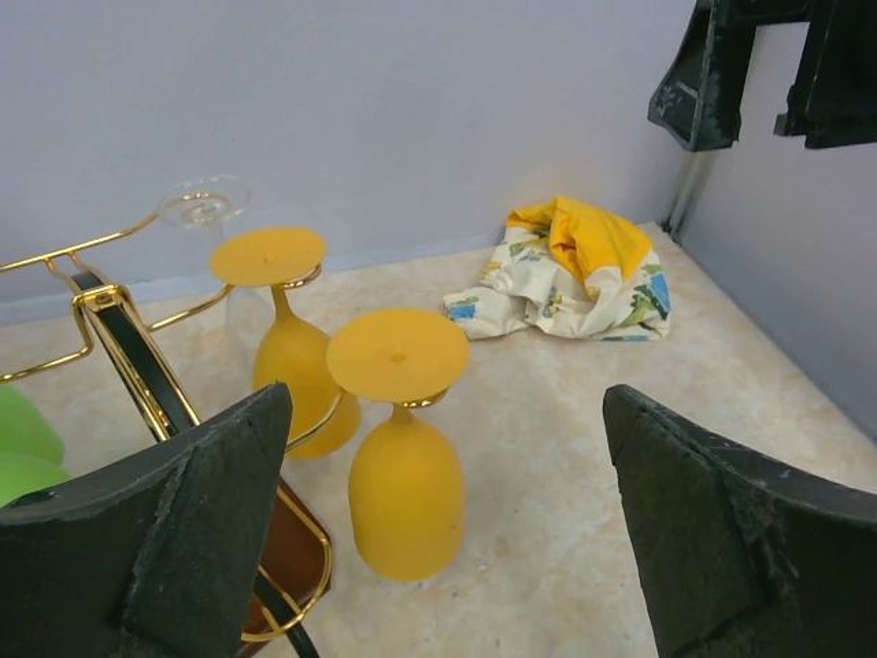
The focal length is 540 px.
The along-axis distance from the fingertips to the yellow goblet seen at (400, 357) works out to 0.082 meters.
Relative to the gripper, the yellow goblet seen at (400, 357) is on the left.
